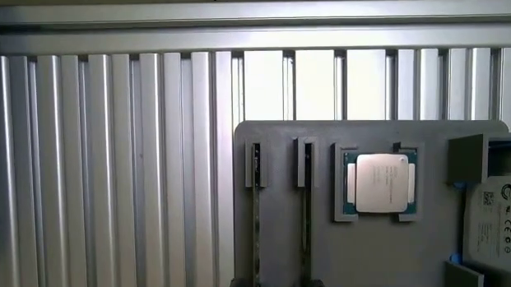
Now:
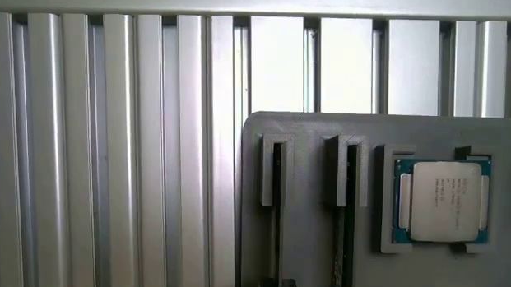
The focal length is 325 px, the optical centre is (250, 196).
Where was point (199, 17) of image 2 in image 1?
[207, 53]
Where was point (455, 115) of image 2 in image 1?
[396, 119]
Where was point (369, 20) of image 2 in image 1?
[331, 51]
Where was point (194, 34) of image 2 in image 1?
[203, 66]
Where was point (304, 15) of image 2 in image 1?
[282, 48]
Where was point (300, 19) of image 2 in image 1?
[280, 51]
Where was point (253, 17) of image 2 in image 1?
[245, 52]
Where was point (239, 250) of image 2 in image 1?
[236, 220]
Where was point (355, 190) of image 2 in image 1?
[311, 175]
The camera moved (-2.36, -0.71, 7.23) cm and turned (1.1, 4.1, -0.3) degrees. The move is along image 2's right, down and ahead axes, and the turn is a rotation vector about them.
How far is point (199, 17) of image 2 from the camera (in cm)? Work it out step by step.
In image 1: (207, 53)
Lens distortion: small
Corrected for the turn = (207, 53) rotated by (-1.1, -4.1, 0.3) degrees = (184, 58)
Shift in y = 58 - 17 = 41 px
Pixels from centre = 58 - 196 = -138 px
Depth = (focal length * move down - pixels from centre * move ahead) / shift = (325 * (-0.71) - (-138) * 7.23) / 41 = (-230.75 - (-997.74)) / 41 = 766.99 / 41 = 18.7 cm
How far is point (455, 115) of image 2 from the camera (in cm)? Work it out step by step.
In image 1: (396, 119)
Lens distortion: small
Corrected for the turn = (396, 119) rotated by (-1.1, -4.1, 0.3) degrees = (369, 128)
Shift in x = 369 - 455 = -86 px
Pixels from centre = 369 - 250 = 119 px
Depth = (focal length * move right - pixels from centre * move ahead) / shift = (325 * (-2.36) - 119 * 7.23) / (-86) = (-767 - 860.37) / (-86) = -1627.37 / (-86) = 18.9 cm
